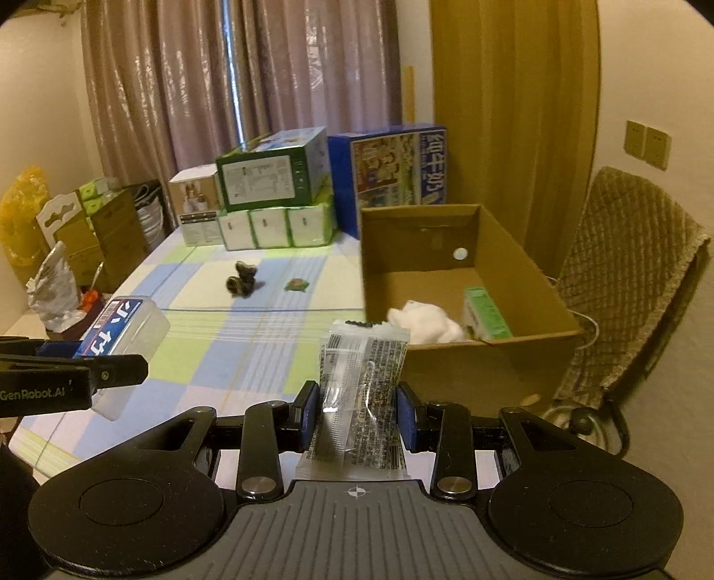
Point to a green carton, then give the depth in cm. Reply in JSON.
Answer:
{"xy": [484, 312], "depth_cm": 42.0}

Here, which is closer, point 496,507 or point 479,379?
point 496,507

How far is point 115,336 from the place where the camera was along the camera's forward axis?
6.70 inches

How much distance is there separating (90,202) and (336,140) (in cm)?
141.5

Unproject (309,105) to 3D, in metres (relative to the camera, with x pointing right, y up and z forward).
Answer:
(-0.225, 0.981, 1.388)

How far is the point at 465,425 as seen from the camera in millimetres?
82

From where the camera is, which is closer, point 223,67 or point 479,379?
point 479,379

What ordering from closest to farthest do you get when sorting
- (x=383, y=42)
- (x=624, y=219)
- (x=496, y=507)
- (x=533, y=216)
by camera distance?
1. (x=496, y=507)
2. (x=624, y=219)
3. (x=533, y=216)
4. (x=383, y=42)

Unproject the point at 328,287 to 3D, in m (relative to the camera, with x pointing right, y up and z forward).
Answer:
(-0.048, 0.038, 0.597)

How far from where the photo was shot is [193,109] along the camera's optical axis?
1375 millimetres

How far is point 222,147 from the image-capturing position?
1512mm

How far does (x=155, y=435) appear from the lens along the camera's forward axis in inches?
2.74

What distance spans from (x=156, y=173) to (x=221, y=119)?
52.0cm

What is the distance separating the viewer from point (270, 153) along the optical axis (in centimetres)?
60.0

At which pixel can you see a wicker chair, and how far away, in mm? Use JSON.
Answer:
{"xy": [625, 285], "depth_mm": 594}

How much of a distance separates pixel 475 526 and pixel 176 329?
592mm

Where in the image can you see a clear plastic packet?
(363, 392)

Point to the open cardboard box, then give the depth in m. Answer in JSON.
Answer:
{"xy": [446, 366], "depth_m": 0.290}

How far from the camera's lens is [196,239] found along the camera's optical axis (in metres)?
0.77

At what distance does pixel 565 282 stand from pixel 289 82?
4.821ft

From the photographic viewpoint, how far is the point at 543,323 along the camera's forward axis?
13.84 inches
